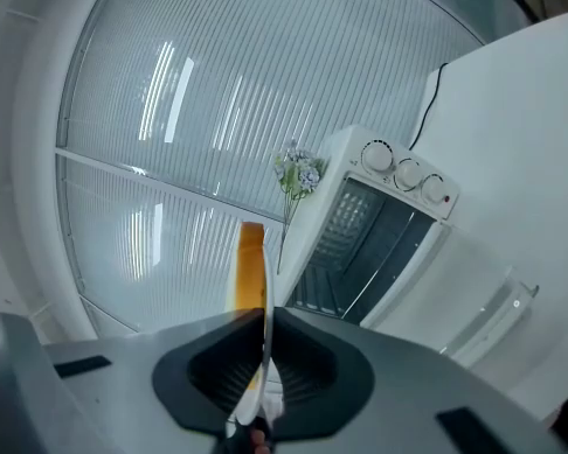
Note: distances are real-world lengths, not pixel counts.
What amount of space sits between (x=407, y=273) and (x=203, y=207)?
627 millimetres

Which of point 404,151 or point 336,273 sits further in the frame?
point 336,273

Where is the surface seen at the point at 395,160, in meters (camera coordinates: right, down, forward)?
(0.180, -0.104, 0.250)

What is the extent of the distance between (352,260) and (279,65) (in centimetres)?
66.1

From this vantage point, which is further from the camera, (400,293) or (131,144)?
(131,144)

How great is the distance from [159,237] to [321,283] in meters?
0.660

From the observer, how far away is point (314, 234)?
310 mm

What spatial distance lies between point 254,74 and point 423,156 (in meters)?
0.548

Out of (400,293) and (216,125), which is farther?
(216,125)

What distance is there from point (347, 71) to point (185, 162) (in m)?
0.606

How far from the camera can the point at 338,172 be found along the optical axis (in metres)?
0.264

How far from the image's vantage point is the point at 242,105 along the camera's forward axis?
46.7 cm

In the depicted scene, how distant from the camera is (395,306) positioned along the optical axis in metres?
0.366

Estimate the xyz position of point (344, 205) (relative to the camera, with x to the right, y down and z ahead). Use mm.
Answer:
(191, -65, 546)

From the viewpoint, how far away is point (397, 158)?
0.249m

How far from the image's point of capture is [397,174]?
256mm

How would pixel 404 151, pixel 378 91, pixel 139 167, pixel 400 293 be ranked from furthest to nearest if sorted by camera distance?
pixel 139 167 > pixel 378 91 > pixel 400 293 > pixel 404 151

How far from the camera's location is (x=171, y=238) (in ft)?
2.090

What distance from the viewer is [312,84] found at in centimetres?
44.2

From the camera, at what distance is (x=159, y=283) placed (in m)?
0.733

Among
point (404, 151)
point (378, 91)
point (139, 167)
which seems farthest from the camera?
point (139, 167)

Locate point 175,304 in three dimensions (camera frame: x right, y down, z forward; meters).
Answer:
(-0.552, 0.408, 0.779)

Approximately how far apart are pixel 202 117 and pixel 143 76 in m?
0.329
